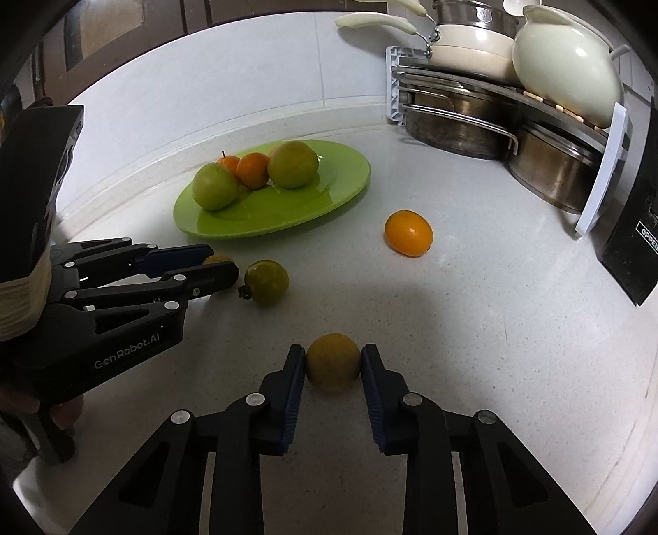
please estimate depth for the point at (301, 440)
10.4 centimeters
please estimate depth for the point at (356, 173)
23.5 centimeters
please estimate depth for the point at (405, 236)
16.4 centimeters
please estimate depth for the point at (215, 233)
18.6 centimeters
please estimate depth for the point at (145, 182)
32.7 centimeters
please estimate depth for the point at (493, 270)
16.5 centimeters
